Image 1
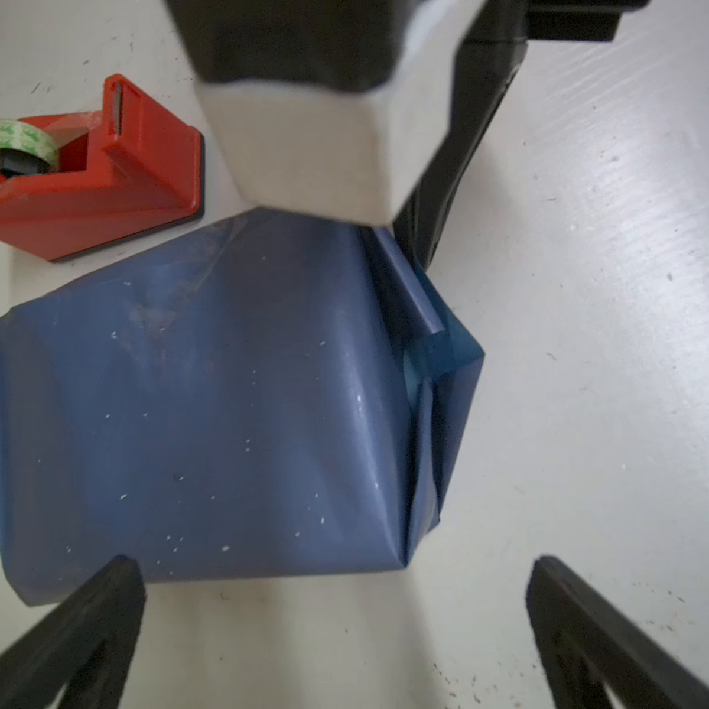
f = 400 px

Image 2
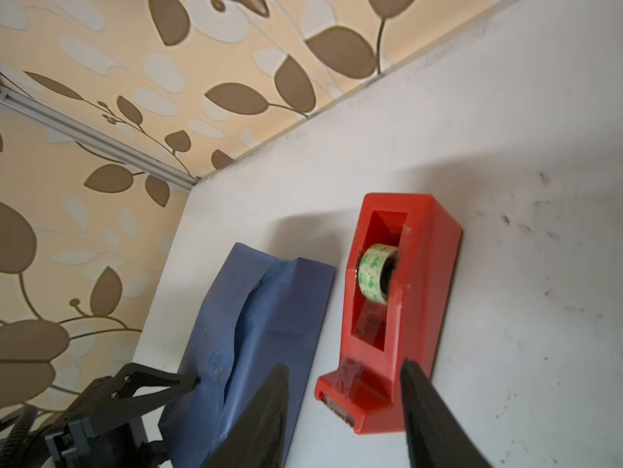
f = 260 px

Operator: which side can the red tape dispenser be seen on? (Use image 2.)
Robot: right
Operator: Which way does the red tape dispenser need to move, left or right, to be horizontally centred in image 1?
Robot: right
